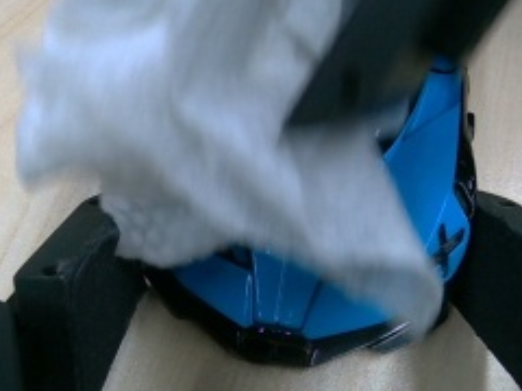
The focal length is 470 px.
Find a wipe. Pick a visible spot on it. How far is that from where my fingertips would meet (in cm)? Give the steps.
Where the fingertips would meet: at (292, 218), depth ≈ 11.4 cm
Wipe: at (190, 31), depth ≈ 6.5 cm
Ahead = object depth - fingertip depth = 6.5 - 11.4 = -4.9 cm
Right of the fingertips ≈ -1.8 cm
Down from the fingertips ≈ -2.9 cm
Distance = √(ahead² + right² + down²) = √((-4.9)² + (-1.8)² + (-2.9)²) = 6.0 cm
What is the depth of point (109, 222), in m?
0.077
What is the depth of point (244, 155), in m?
0.068
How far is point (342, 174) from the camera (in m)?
0.066
